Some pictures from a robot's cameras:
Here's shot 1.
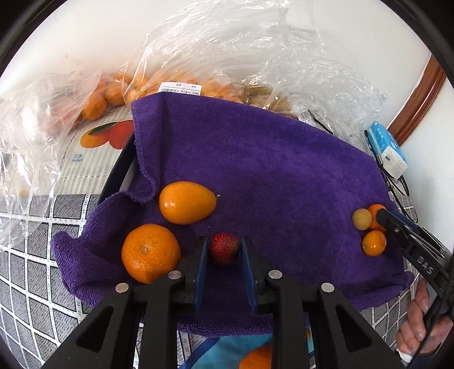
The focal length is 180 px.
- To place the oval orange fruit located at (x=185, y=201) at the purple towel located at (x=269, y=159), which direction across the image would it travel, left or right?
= right
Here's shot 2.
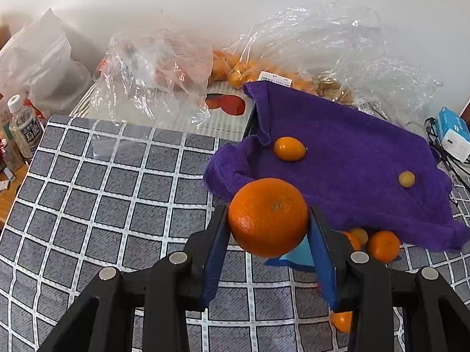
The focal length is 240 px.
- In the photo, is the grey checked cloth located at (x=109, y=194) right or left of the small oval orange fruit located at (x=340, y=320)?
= left
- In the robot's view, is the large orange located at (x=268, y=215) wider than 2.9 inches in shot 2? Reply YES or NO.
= NO
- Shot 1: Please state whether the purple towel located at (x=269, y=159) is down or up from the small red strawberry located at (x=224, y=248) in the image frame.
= up
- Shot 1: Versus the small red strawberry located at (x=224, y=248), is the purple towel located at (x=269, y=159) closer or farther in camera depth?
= farther
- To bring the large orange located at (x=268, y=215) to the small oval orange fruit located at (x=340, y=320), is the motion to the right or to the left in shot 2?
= right
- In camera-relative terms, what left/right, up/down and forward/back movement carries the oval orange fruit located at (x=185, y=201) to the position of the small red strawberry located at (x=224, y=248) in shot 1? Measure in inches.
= 1.0 right; 1.2 down; 0.1 back
